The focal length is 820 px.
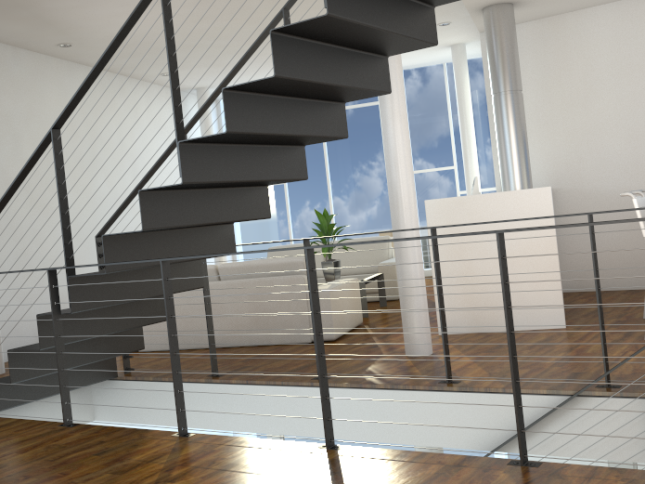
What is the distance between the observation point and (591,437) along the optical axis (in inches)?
134

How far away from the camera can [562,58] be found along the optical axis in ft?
21.7

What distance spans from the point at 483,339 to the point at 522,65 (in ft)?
9.38

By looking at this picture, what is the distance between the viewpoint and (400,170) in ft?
14.7

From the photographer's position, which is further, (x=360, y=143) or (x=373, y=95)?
(x=360, y=143)

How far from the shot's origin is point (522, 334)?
16.1 ft

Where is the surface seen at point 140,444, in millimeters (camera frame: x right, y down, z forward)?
(-709, 789, 3185)

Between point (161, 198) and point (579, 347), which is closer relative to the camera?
point (161, 198)

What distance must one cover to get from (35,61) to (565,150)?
434cm

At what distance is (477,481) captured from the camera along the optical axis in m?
2.42

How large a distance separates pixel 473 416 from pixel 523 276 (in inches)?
62.9

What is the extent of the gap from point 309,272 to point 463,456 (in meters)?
0.78

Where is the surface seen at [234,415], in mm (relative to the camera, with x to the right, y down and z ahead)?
(-468, 919, 4360)

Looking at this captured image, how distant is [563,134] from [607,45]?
735 millimetres

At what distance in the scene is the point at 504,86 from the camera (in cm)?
600

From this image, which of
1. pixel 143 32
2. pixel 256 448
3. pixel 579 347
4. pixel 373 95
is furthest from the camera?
pixel 143 32

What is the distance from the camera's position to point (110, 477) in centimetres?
279

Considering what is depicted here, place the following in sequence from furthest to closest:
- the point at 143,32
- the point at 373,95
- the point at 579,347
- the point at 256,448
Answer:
the point at 143,32, the point at 579,347, the point at 373,95, the point at 256,448

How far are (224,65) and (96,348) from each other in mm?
4370

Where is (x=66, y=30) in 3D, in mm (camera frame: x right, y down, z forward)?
(-1917, -1585, 6022)

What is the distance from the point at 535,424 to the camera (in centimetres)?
351

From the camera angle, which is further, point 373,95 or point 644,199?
point 644,199

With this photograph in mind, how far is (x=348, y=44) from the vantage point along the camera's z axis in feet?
11.0
